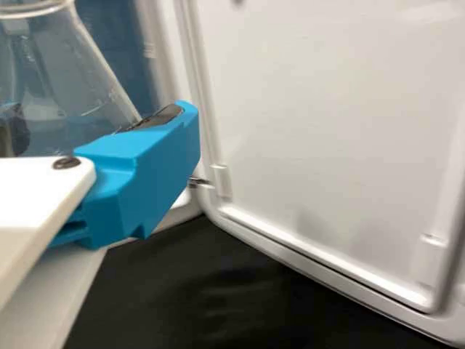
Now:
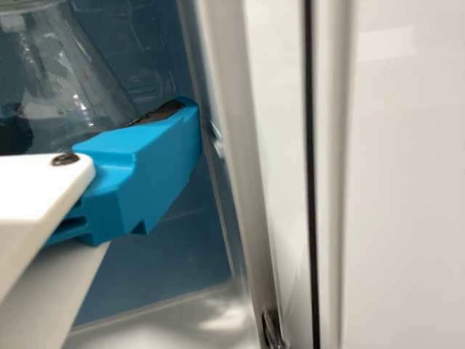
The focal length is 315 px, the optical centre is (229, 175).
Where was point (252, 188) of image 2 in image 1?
[166, 77]
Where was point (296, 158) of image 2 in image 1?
[179, 50]
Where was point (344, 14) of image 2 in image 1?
out of view
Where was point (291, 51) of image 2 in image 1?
out of view
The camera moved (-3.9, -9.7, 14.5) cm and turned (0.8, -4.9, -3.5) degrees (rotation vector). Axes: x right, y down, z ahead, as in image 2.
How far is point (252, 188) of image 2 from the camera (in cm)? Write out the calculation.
Same point in image 1: (166, 77)
Lens distortion: small
With the camera's turn undone = (166, 77) rotated by (-0.8, 4.9, 3.5) degrees = (200, 80)
Disparity in y = 80 - 188 = -108 px
Pixels from centre = 80 - 175 = -95 px
Depth = (focal length * move down - pixels from centre * move ahead) / disparity = (315 * (-9.7) - (-95) * 14.5) / (-108) = (-3055.5 - (-1377.5)) / (-108) = -1678 / (-108) = 15.5 cm
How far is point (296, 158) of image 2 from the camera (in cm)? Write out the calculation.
Same point in image 1: (179, 50)
Lens distortion: small
With the camera's turn undone = (179, 50) rotated by (-0.8, 4.9, 3.5) degrees = (214, 54)
Disparity in y = 54 - 158 = -104 px
Pixels from centre = 54 - 175 = -121 px
Depth = (focal length * move down - pixels from centre * move ahead) / disparity = (315 * (-9.7) - (-121) * 14.5) / (-104) = (-3055.5 - (-1754.5)) / (-104) = -1301 / (-104) = 12.5 cm
